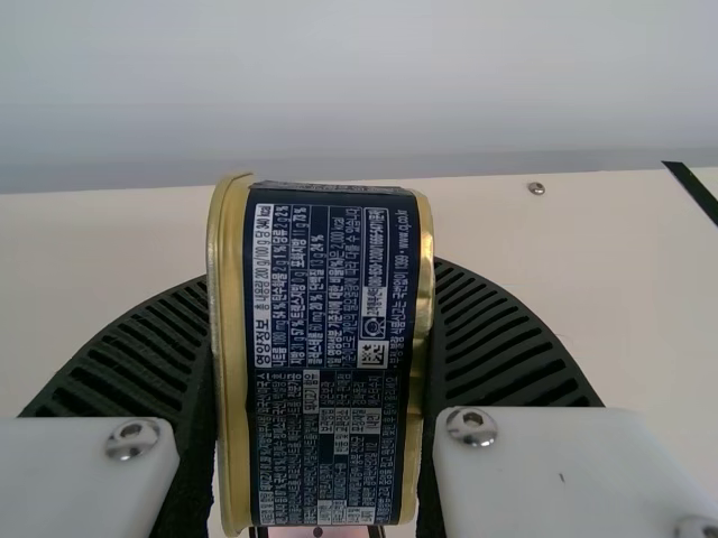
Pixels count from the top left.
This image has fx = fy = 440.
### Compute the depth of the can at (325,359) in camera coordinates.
9.8 centimetres

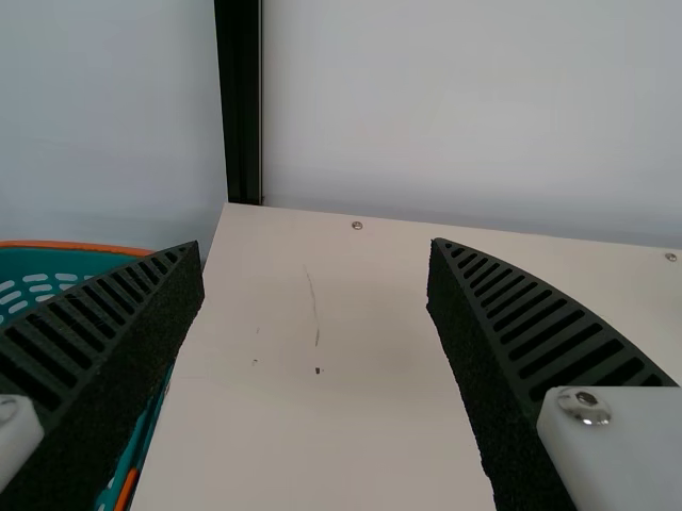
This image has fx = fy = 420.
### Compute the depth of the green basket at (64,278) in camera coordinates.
57.7 centimetres

